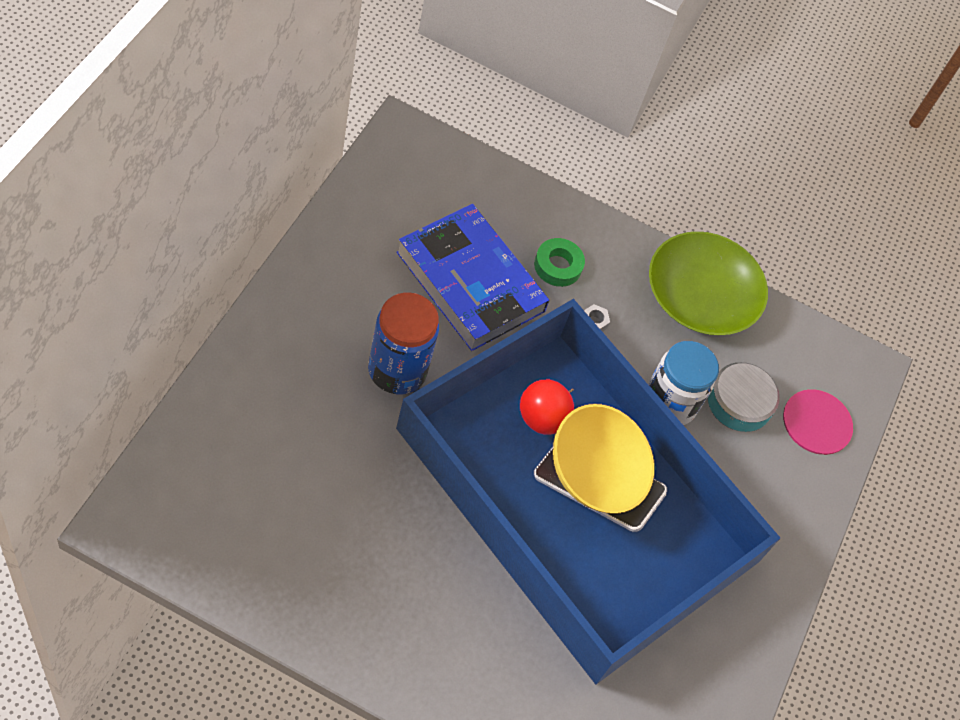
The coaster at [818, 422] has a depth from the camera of 1.8 m.
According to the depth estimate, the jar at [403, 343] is 1.6 m from the camera.
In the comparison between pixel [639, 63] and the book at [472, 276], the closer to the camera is the book at [472, 276].
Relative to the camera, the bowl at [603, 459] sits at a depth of 1.6 m.
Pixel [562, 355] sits 1.8 m from the camera.
